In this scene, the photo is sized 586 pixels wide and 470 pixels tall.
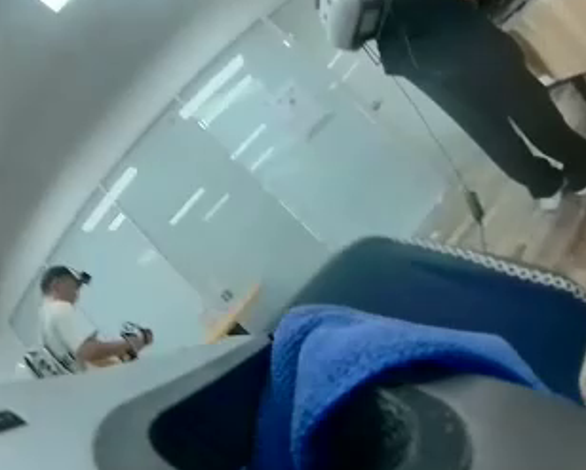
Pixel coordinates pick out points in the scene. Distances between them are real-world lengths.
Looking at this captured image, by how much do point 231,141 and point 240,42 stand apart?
975mm

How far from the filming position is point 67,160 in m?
2.379

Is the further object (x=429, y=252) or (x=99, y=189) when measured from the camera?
(x=99, y=189)

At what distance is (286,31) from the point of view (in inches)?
89.19

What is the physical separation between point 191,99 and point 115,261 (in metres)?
1.640

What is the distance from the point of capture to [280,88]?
2.299 meters

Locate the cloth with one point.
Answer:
[339, 381]

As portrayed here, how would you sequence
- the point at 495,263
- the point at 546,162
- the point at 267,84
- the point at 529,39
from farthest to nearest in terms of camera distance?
the point at 267,84 > the point at 546,162 > the point at 529,39 > the point at 495,263

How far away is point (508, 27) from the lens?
0.826 meters

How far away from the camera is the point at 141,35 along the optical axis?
2.187 meters

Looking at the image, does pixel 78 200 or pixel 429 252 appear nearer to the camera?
pixel 429 252

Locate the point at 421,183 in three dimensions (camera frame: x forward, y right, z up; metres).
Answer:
(2.353, 1.128, 0.431)

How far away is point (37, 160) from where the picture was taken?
2.314 meters

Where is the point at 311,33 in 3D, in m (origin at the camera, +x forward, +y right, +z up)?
(2.272, 0.170, 1.874)

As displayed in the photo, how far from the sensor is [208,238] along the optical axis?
7.835 ft

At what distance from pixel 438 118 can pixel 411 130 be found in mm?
311

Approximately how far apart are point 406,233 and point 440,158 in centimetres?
75.0

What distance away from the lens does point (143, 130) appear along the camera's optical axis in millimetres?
2330
